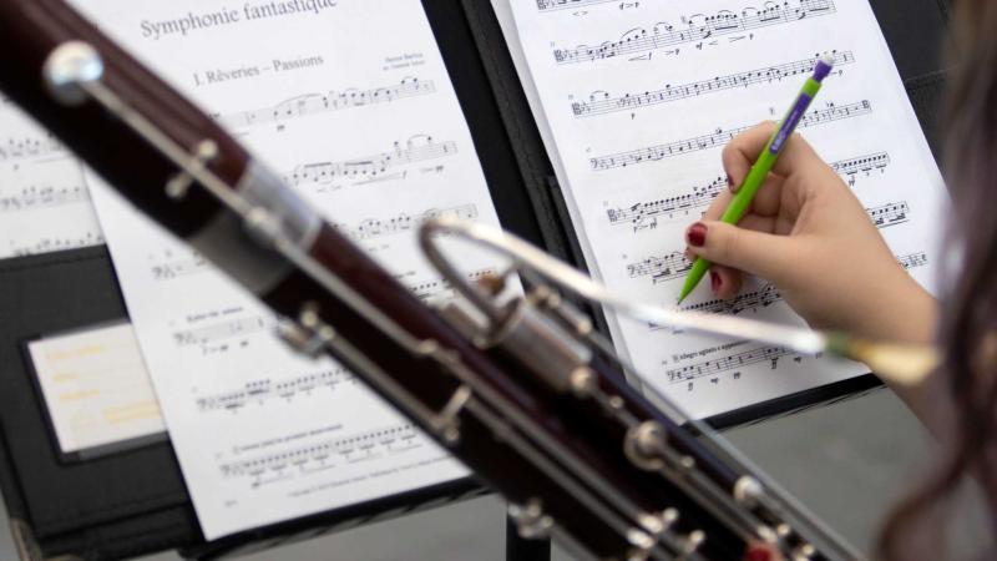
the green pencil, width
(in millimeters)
7mm.
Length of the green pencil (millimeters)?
143mm.
